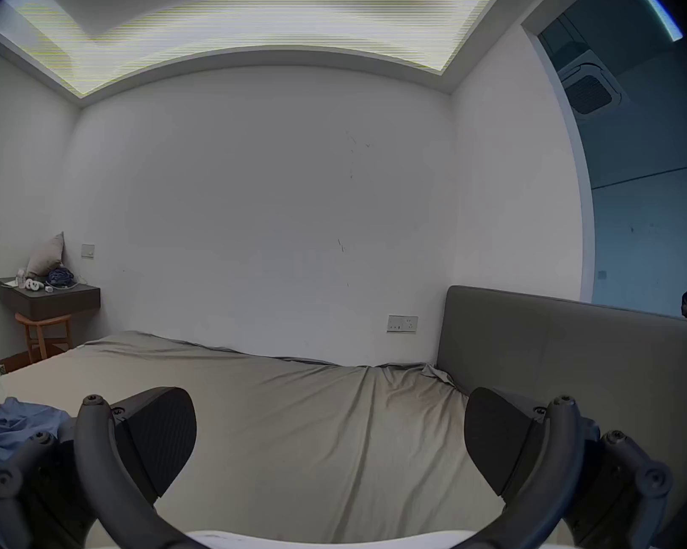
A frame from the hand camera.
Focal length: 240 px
- Tell me the distance from the camera to pixel (270, 199). Answer in cm.
- 121 cm
- I'm checking: pixel (362, 174) further than 60 cm from the camera? (yes/no)
- yes
- Camera-to-pixel (436, 130) range in cm?
- 131 cm
- How far away does pixel (194, 380) sit from the point where this was shot in cm?
- 81 cm
- At what distance from the camera does pixel (206, 84) appear in cm?
- 112 cm
- Estimate the distance that separates pixel (270, 199) and pixel (436, 130). Answer in cm.
- 112 cm
- How far is pixel (326, 119) from where the picture was taken in cm?
- 123 cm
